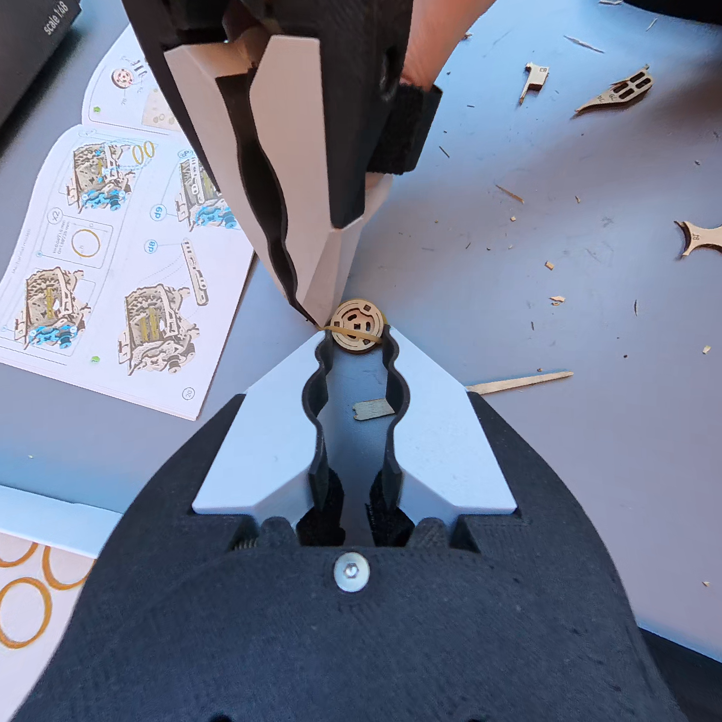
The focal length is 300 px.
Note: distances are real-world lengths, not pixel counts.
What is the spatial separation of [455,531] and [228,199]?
13.2cm

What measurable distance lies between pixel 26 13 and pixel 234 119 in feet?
0.756

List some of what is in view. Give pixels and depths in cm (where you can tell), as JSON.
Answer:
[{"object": "wooden stick", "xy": [519, 381], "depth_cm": 14.3}, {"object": "thin yellow rubber band", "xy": [351, 332]}, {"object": "open instruction booklet", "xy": [117, 254], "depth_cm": 17.2}]

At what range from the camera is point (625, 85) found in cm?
17.1

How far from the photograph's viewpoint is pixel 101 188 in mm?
177

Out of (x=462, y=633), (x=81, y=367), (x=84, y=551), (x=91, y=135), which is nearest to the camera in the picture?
(x=462, y=633)

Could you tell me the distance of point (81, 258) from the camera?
174mm

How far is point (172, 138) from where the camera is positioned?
0.184 m

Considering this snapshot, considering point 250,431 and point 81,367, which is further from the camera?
point 81,367

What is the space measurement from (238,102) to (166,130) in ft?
0.474

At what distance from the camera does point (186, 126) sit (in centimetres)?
10.5

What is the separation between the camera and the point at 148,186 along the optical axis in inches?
6.90

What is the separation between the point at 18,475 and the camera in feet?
0.501

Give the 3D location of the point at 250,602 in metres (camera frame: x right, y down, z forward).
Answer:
(-0.017, 0.037, 0.047)

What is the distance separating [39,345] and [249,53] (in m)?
0.181

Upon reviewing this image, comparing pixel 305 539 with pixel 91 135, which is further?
pixel 91 135

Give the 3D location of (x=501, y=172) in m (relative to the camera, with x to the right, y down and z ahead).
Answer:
(0.078, -0.105, 0.168)

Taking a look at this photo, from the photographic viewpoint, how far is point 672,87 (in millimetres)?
171
